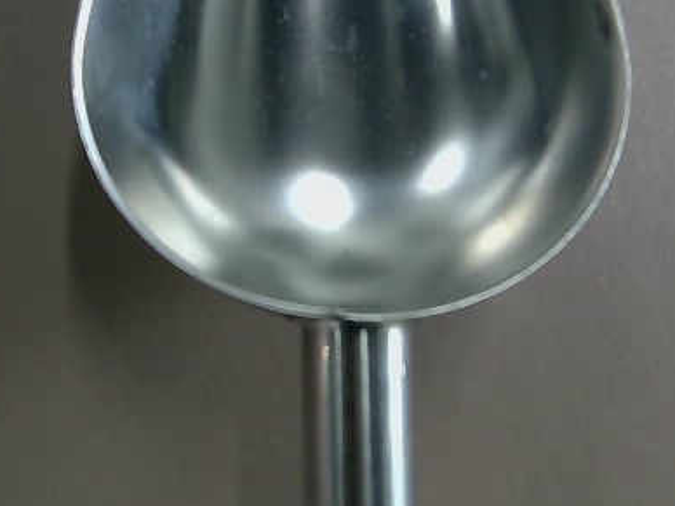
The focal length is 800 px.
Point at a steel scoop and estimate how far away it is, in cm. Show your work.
Pixel: (350, 53)
Endpoints: (101, 179), (608, 179)
Size in pixels = 608 - 101 = 507 px
Real size ≈ 9.2 cm
Depth = focal length · real size / size in pixels = 800 · 9.2 / 507 = 14.5 cm
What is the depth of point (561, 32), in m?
0.16
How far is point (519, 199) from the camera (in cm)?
14.8
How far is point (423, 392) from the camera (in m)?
0.19
